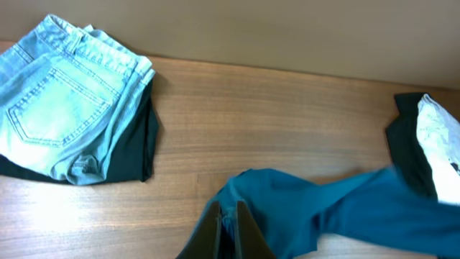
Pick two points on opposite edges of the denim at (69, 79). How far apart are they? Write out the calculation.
Physical size ≈ 28.0 cm
Edges: (29, 168), (93, 29)
Apparent size = √((93 - 29)² + (168 - 29)²) = 153 px
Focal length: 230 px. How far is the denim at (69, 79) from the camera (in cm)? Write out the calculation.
Distance from the camera = focal length × physical size / apparent size = 230 × 28.0 / 153 = 42.1 cm
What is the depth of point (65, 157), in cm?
38.3
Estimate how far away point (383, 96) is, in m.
0.712
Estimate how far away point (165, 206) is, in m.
0.455
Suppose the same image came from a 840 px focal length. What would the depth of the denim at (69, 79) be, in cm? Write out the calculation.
Distance from the camera = focal length × physical size / apparent size = 840 × 28.0 / 153 = 153.7 cm
